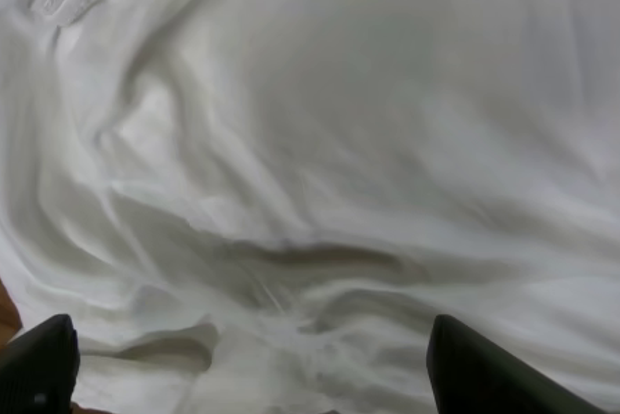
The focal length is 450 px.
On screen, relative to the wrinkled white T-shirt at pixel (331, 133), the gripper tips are lower.
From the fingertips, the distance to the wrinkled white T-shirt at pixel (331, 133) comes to 8 cm.
